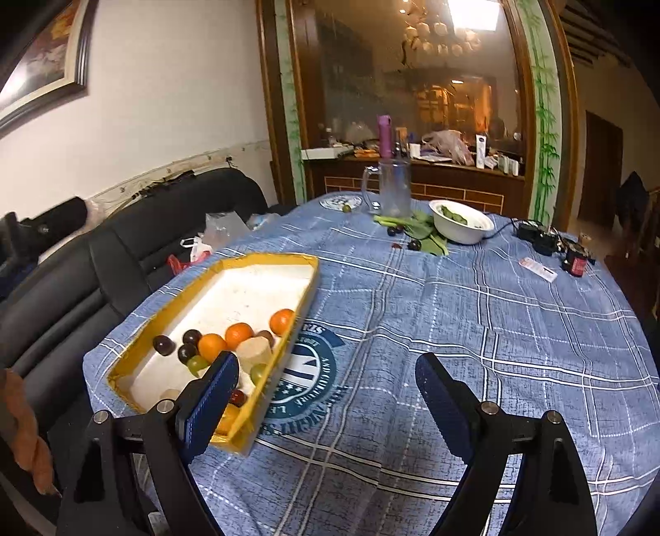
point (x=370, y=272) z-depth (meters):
0.40
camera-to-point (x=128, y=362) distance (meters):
0.23
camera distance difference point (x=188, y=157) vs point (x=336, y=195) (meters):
0.37
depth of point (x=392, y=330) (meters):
0.29
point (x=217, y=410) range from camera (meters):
0.08
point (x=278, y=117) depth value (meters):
1.35
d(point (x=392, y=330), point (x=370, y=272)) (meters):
0.13
